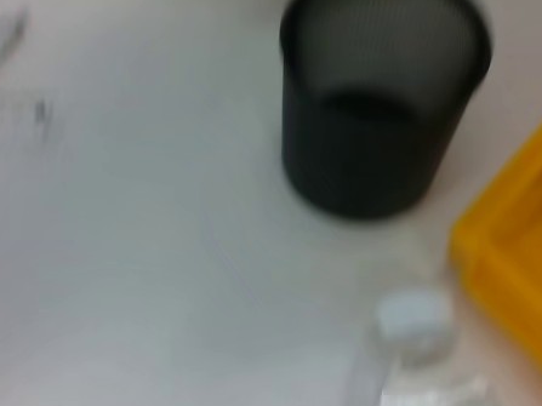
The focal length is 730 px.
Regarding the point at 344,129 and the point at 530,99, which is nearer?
the point at 344,129

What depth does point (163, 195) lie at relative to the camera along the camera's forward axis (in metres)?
0.374

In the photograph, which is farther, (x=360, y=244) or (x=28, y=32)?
(x=28, y=32)

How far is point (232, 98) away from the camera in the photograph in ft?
1.312

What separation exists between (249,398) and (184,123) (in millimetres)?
150

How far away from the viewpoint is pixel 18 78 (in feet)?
1.333

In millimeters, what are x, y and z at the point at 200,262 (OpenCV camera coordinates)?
(-34, 29, 358)

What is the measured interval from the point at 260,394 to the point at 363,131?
0.424ft

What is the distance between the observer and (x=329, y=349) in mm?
338

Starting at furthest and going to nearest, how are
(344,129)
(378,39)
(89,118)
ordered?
(89,118) → (378,39) → (344,129)

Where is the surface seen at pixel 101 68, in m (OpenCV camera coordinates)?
(-0.093, -0.074, 0.409)

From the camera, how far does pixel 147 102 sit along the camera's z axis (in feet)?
1.309

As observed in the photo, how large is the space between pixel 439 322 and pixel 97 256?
0.547 ft

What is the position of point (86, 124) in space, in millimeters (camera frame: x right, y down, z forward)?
(-98, -42, 393)

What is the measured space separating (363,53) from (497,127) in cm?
9.3

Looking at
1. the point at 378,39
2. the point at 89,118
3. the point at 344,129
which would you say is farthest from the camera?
the point at 89,118

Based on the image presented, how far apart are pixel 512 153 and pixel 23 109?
0.259 meters

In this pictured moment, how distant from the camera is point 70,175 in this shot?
0.379 meters

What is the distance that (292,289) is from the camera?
1.151 ft

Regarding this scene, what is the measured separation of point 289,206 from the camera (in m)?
0.371

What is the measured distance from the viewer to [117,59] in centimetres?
41.2

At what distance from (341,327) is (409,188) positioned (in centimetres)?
7.2

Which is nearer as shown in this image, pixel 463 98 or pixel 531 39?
pixel 463 98
